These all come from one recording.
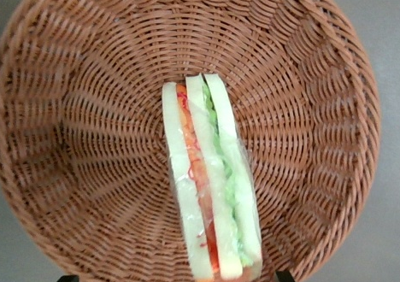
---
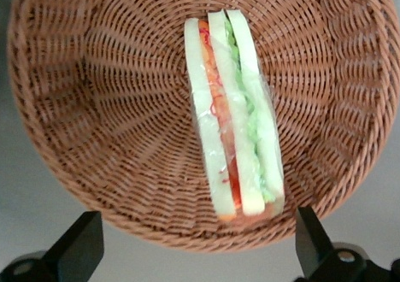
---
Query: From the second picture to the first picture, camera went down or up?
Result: Up
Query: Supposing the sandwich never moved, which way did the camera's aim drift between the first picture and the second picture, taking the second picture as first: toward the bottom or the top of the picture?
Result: The top
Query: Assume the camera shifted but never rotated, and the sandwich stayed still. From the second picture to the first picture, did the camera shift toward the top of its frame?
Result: Yes
